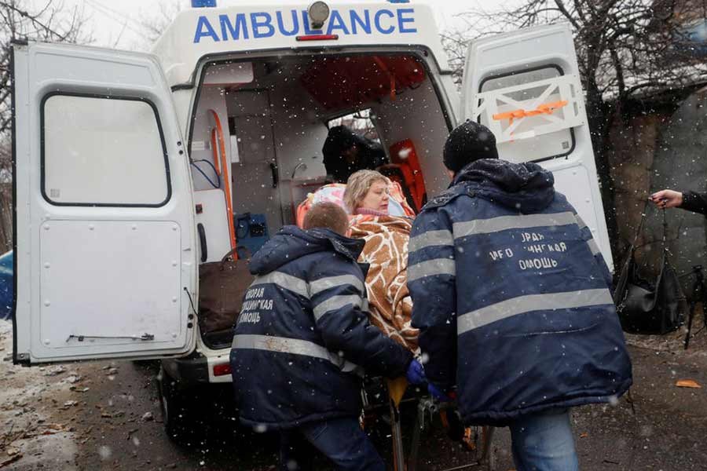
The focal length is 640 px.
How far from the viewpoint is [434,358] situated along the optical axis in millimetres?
2227

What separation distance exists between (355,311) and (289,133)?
5.54 m

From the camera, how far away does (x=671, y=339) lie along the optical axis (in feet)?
19.3

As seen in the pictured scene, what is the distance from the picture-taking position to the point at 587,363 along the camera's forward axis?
2053 mm

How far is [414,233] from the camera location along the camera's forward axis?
2.30 metres

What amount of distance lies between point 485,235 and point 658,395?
3.28 metres

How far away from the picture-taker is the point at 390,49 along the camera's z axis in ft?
14.1

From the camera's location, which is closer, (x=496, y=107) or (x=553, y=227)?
(x=553, y=227)

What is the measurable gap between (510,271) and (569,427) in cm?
57

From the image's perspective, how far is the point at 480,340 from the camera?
208 cm

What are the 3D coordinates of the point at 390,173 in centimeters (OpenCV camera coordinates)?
(38, -63, 645)

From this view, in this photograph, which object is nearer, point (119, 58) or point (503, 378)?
point (503, 378)

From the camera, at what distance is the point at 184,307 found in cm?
346

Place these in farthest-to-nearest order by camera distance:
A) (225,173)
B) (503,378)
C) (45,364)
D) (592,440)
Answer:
(225,173) > (592,440) > (45,364) > (503,378)

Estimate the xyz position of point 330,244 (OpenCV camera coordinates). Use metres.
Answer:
(-0.10, 0.04, 2.76)

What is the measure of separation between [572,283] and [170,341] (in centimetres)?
219

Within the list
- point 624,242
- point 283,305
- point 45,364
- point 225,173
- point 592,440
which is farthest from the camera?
point 624,242

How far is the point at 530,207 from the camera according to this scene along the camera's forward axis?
7.34ft

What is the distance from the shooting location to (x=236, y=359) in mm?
2781

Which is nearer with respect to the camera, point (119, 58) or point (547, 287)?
point (547, 287)

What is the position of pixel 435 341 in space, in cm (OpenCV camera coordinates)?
(28, 36, 219)

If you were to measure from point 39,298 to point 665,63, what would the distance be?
19.0 feet

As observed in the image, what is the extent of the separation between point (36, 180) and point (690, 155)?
5.86 metres
